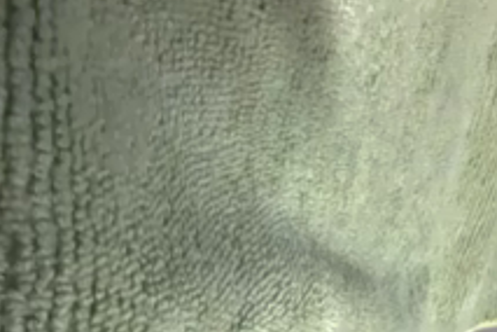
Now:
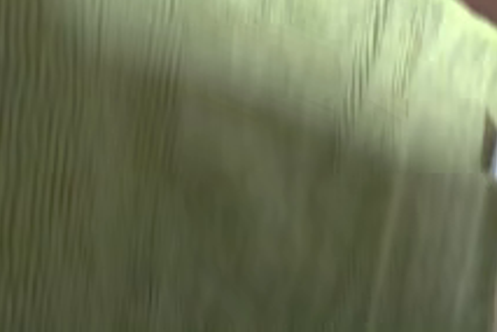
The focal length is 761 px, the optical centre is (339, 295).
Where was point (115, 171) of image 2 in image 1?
out of view
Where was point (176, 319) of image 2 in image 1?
out of view
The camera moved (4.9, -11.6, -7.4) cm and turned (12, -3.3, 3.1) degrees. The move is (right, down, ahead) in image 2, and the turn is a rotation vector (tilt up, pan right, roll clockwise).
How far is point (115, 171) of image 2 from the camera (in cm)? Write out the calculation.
Match in image 1: out of view, so can't triangulate
Estimated depth ≈ 15.3 cm
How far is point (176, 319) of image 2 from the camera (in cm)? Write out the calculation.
Match in image 1: out of view, so can't triangulate
Estimated depth ≈ 17.8 cm
